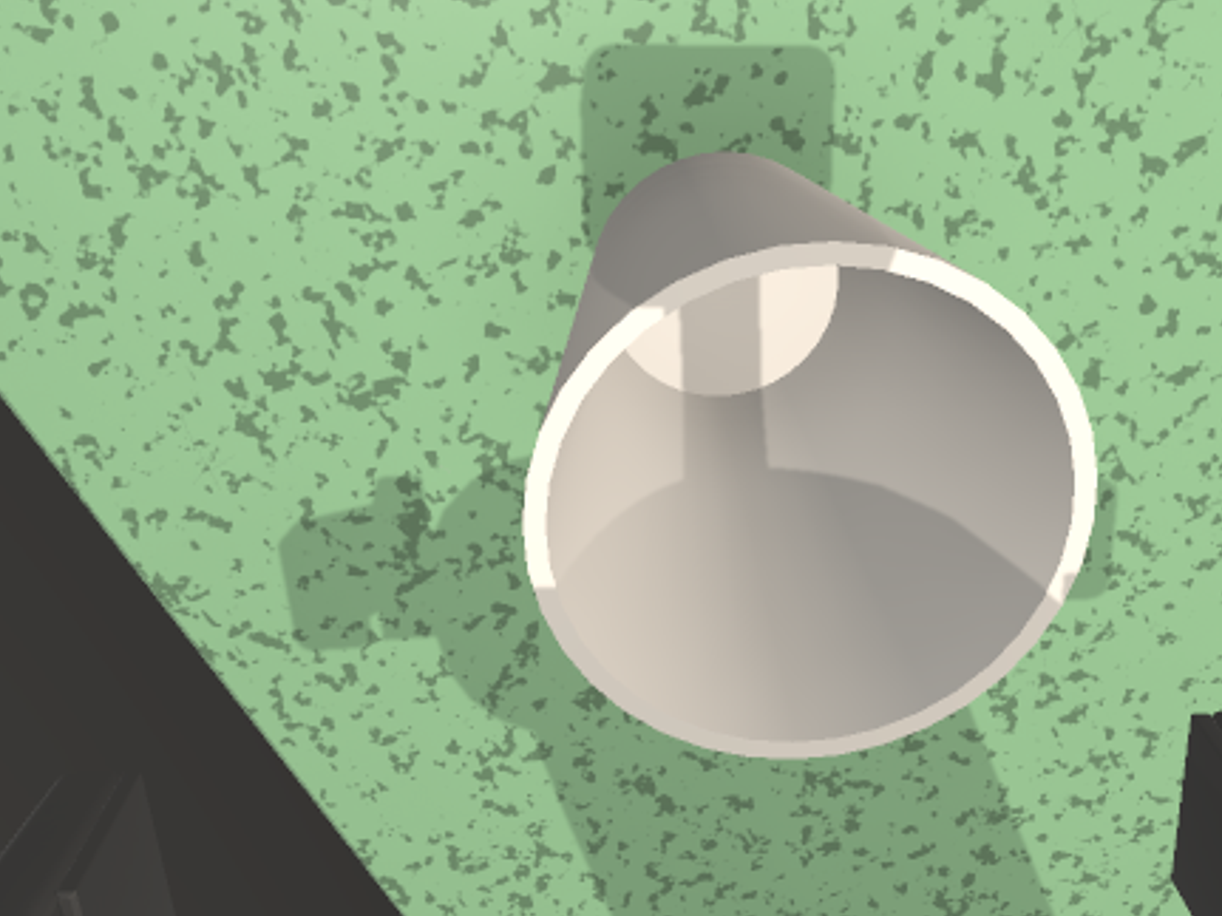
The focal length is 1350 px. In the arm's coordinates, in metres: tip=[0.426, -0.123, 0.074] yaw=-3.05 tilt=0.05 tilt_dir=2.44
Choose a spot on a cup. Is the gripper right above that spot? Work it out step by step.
Cup: pixel (798, 472)
Spot straight below the gripper: (612, 334)
Gap right in the picture: about 0.033 m
Gap up in the picture: about -0.019 m
Picture right, in the arm's axes = (cos(yaw), sin(yaw)) = (cos(-3.05), sin(-3.05)) = (-0.996, -0.091)
Picture up, in the arm's axes = (-sin(yaw), cos(yaw)) = (0.091, -0.996)
Move = gap right * picture right + gap up * picture up = 0.033 * (-0.996, -0.091) + (-0.019) * (0.091, -0.996) = (-0.035, 0.016) m
Goal = tip + move = (0.426, -0.123) + (-0.035, 0.016) = (0.391, -0.107) m
Distance to move = sqrt((-0.035)^2 + 0.016^2) = 0.038 m
Lined up (within 0.02 m)? 0.038 >= 0.02, so no
